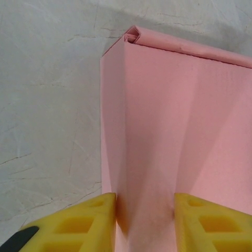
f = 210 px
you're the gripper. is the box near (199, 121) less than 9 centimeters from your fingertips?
Yes
